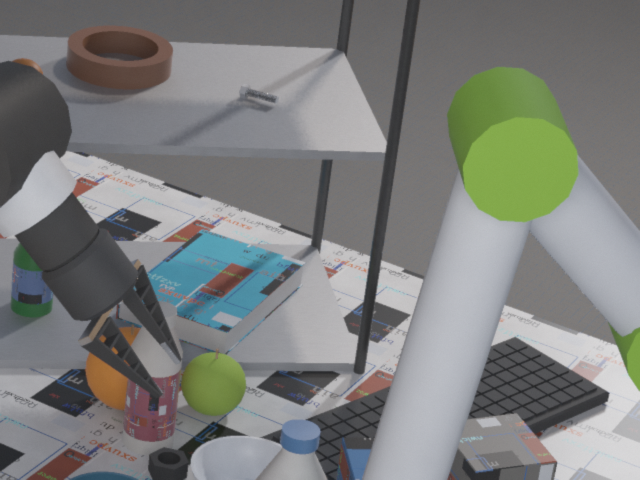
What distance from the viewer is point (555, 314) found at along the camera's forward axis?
11.806 feet

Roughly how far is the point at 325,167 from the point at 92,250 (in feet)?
1.999

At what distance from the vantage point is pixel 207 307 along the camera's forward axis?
6.988ft

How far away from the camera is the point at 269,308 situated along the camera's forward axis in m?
2.185

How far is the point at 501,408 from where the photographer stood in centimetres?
206.3

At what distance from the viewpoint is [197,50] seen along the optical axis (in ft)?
7.163

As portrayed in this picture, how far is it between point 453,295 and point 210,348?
80.3cm

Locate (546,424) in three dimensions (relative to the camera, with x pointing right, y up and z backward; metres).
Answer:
(0.221, -0.180, -2.064)

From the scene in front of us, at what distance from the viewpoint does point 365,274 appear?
2.313 metres

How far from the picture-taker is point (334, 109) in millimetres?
2091

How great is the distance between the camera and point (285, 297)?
222.0 cm

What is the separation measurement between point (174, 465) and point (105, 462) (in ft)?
0.223

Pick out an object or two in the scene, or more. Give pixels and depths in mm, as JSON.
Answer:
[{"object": "book", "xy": [220, 289], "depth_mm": 2166}]

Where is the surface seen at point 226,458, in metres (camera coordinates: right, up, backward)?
(-0.085, -0.199, -1.927)

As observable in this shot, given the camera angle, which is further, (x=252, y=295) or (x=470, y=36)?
(x=470, y=36)

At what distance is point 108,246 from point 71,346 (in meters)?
0.376

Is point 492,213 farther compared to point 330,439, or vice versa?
point 330,439

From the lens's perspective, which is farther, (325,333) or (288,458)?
(325,333)
